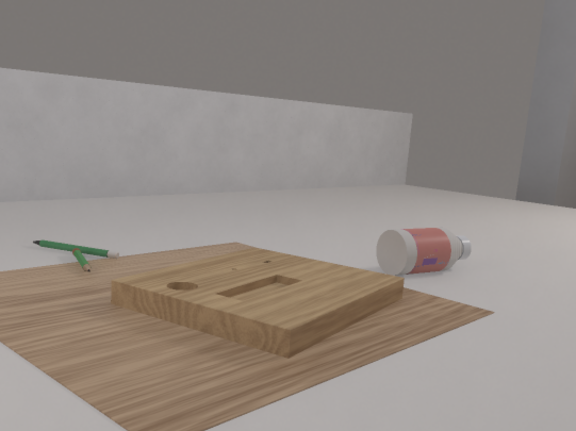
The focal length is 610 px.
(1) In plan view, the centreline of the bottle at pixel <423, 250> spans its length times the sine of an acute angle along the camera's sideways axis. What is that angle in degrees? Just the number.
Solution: 58
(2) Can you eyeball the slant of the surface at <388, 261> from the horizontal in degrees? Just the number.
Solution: 90
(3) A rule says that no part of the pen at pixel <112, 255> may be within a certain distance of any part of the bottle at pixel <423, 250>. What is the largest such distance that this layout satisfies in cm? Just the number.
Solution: 29.0
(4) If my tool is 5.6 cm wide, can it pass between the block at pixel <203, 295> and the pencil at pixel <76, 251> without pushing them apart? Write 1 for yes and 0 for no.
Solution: 1
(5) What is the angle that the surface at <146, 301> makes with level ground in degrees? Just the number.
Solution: 90
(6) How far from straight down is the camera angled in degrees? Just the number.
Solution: 81
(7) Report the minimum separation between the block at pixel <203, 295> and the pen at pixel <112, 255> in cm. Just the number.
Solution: 11.9
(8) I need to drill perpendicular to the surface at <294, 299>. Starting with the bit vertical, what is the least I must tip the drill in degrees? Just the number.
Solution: 0
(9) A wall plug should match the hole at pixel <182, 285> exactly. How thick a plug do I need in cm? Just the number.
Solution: 2.6
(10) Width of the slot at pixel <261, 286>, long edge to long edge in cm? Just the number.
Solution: 2.8
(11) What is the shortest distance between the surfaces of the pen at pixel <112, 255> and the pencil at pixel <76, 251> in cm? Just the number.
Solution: 0.6
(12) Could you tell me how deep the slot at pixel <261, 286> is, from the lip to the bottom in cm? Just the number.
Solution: 0.7
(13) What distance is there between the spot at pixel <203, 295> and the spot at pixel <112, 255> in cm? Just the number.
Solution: 22.5
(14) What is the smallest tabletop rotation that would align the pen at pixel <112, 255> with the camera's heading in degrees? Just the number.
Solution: 70
